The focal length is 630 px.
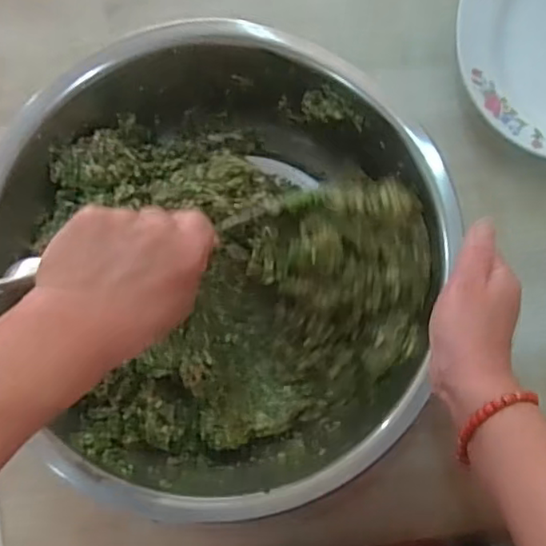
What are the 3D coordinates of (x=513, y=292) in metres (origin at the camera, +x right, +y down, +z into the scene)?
(0.163, 0.013, 0.410)

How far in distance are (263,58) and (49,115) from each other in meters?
0.165

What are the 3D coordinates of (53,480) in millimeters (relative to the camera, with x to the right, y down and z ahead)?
(-188, 181, 563)

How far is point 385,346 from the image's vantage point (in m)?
0.471

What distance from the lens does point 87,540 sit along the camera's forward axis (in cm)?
56.1

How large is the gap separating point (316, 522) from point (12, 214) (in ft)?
1.134

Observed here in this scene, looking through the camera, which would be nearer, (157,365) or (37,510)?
(157,365)

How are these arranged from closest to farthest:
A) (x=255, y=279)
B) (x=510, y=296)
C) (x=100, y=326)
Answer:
(x=100, y=326) → (x=510, y=296) → (x=255, y=279)

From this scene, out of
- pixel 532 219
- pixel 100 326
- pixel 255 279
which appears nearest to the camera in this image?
pixel 100 326

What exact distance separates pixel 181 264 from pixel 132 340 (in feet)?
0.170

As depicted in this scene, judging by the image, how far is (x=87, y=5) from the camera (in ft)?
1.981

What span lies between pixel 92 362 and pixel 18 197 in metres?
0.206

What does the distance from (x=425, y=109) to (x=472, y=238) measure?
0.564 feet

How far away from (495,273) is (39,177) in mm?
347

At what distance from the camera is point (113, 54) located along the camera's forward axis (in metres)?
0.485

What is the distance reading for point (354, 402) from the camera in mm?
485

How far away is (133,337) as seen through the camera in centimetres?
36.4

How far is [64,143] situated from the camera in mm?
513

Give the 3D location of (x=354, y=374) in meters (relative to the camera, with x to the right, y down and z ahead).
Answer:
(0.064, 0.079, 0.481)

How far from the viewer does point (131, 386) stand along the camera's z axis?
19.66 inches

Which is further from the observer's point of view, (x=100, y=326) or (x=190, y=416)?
(x=190, y=416)

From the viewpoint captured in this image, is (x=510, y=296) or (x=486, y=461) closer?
(x=486, y=461)

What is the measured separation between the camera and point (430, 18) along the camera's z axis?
1.848 feet
